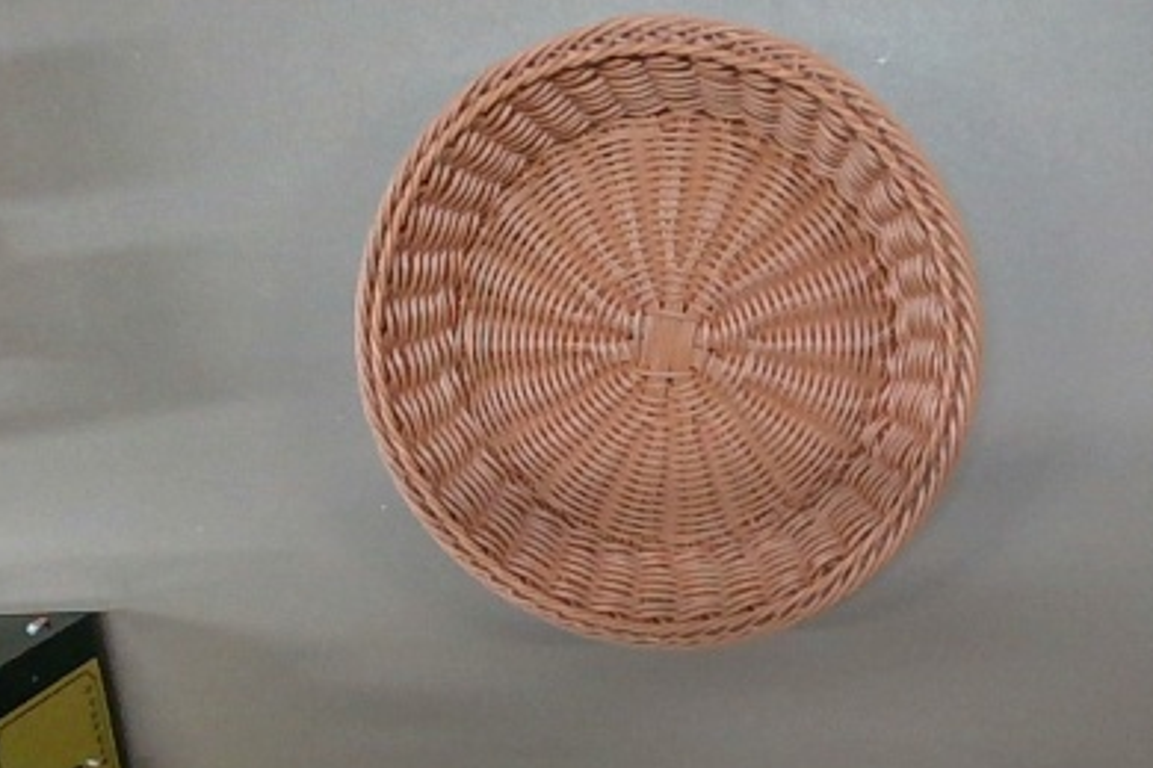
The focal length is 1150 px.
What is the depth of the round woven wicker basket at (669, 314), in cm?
53.3
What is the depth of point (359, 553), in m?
0.622
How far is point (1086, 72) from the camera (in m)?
0.549
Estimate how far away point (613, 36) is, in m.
0.503
